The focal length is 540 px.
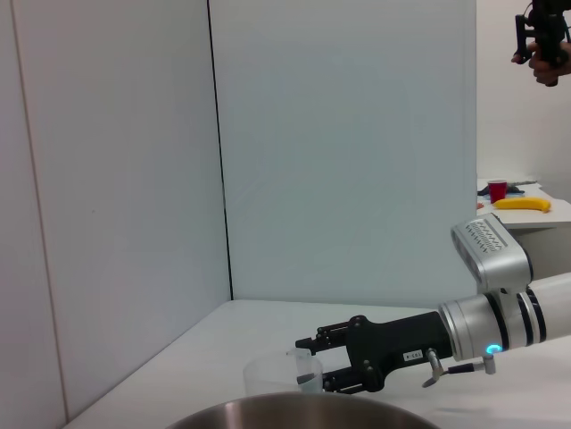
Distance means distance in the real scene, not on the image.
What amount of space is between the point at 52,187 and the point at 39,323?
0.135 m

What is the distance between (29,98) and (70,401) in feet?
1.023

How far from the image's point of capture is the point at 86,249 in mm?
600

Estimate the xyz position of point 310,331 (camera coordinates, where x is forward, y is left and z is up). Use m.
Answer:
(0.774, -0.044, -0.163)

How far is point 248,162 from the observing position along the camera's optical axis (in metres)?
0.891

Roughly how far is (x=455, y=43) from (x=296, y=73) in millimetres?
232

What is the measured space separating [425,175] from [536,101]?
5.846 feet

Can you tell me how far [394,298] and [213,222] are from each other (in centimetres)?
31.3

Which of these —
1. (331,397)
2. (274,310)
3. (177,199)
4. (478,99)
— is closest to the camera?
(331,397)

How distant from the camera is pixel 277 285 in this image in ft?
3.009

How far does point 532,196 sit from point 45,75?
187.4 centimetres

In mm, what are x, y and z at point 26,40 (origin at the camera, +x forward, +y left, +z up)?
(517, 238, 166)

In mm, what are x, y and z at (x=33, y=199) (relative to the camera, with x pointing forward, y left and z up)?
(528, 237, 16)

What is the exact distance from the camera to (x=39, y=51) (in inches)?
20.98

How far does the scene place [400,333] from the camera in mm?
506

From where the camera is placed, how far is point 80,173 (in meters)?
0.589

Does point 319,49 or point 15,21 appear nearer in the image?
point 15,21

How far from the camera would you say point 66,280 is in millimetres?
571

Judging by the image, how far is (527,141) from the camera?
2344 millimetres

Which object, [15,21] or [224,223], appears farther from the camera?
[224,223]

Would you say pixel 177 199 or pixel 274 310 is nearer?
pixel 177 199

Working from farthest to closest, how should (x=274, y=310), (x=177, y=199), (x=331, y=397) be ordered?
1. (x=274, y=310)
2. (x=177, y=199)
3. (x=331, y=397)

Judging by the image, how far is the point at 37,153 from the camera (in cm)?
53.1
